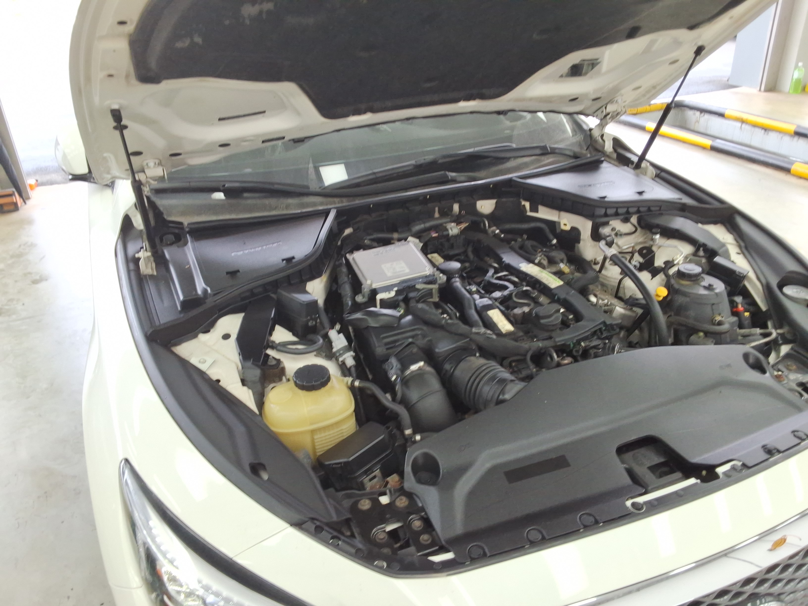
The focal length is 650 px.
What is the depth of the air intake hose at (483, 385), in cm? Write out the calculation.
Edge pixels: (448, 356), (510, 399)
Physical size: about 15.0 cm
Size in the image = sqrt((510 - 448)^2 + (399 - 356)^2) = 75 px
Distance from the camera = focal length * physical size / size in the image = 650 * 15.0 / 75 = 130.0 cm
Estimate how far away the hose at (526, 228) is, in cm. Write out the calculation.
Edge pixels: (498, 226), (556, 241)
Physical size: about 16.5 cm
Size in the image = sqrt((556 - 498)^2 + (241 - 226)^2) = 60 px
Distance from the camera = focal length * physical size / size in the image = 650 * 16.5 / 60 = 178.8 cm
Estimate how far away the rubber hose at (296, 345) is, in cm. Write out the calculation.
Edge pixels: (269, 346), (322, 338)
Physical size: about 11.5 cm
Size in the image = sqrt((322 - 269)^2 + (346 - 338)^2) = 54 px
Distance from the camera = focal length * physical size / size in the image = 650 * 11.5 / 54 = 138.4 cm
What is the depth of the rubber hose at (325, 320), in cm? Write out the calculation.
Edge pixels: (318, 304), (329, 330)
Physical size: about 6.2 cm
Size in the image = sqrt((329 - 318)^2 + (330 - 304)^2) = 28 px
Distance from the camera = focal length * physical size / size in the image = 650 * 6.2 / 28 = 143.9 cm
